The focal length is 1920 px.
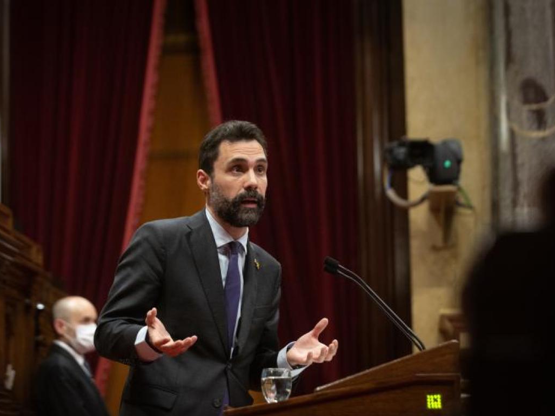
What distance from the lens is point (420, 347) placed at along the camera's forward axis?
565cm

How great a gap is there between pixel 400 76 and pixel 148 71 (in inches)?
72.5

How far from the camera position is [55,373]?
426 inches

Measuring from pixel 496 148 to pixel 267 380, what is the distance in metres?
7.01

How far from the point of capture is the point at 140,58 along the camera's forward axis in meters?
14.0

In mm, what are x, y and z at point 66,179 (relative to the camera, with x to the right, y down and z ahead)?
(-1523, -205, 13860)

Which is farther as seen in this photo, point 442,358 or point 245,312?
point 245,312

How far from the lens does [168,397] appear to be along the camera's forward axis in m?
5.54

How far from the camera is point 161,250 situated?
5.91 metres

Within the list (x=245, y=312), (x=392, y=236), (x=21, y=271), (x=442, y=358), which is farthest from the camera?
(x=392, y=236)

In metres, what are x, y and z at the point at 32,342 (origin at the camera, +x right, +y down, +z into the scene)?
(-1.45, 0.80, 11.34)

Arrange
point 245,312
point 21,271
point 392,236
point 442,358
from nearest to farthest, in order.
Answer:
point 442,358
point 245,312
point 21,271
point 392,236

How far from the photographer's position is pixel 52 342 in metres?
11.7

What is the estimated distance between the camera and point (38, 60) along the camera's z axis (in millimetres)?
14170

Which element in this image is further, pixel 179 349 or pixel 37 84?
pixel 37 84

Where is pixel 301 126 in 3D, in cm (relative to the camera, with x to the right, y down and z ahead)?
(17, -57, 1348)

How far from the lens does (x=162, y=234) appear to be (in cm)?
596

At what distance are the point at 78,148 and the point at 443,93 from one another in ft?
8.92

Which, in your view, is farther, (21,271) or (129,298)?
(21,271)

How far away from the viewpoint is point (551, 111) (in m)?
11.6

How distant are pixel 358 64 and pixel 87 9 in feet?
6.93

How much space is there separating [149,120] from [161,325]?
28.9 ft

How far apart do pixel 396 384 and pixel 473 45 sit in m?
8.60
